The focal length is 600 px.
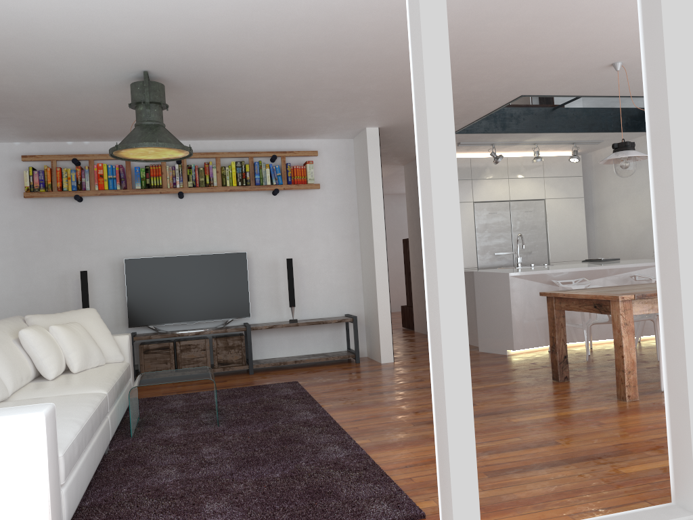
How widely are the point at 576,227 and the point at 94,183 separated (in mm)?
6462

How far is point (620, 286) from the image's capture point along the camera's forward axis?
504cm

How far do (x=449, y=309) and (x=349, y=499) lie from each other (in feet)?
4.32

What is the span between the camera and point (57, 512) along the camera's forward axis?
228cm

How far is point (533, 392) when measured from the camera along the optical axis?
4.59 metres

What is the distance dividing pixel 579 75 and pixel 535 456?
328cm

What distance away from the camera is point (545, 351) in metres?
6.43

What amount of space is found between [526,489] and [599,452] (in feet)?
2.18

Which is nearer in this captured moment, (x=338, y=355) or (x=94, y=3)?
(x=94, y=3)

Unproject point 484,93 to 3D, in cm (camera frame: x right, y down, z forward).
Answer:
(123, -148, 534)

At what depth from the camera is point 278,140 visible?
21.9 feet

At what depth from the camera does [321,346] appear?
6749mm

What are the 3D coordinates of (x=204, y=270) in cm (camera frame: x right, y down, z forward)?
(-148, 11, 627)

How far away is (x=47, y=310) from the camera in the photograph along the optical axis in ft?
19.9

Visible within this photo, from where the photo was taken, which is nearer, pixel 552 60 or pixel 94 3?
pixel 94 3

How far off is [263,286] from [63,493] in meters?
4.25

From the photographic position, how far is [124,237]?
6.27 metres

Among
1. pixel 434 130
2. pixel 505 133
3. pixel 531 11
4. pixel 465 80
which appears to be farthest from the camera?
pixel 505 133

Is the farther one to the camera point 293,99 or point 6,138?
point 6,138

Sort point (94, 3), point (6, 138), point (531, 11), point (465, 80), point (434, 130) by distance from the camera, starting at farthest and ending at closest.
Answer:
point (6, 138) > point (465, 80) > point (531, 11) > point (94, 3) > point (434, 130)

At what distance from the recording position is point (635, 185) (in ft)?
26.5

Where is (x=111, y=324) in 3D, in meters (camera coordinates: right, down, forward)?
(-2.43, 0.67, 6.21)

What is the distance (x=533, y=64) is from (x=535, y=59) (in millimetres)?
112
